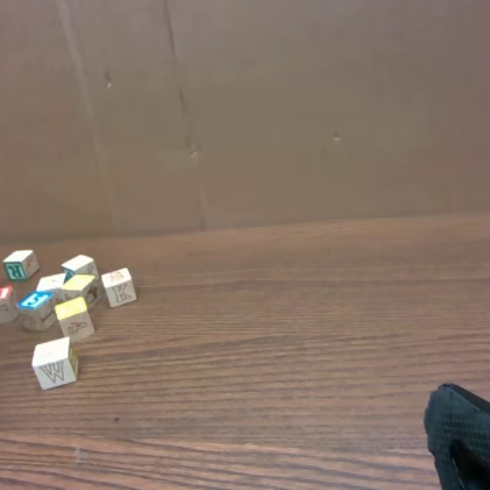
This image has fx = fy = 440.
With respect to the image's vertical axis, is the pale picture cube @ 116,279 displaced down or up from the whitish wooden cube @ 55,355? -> up
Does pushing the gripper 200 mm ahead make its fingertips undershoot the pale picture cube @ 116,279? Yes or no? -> Yes.
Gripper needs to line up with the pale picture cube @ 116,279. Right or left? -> left
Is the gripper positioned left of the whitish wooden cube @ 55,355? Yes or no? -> No.
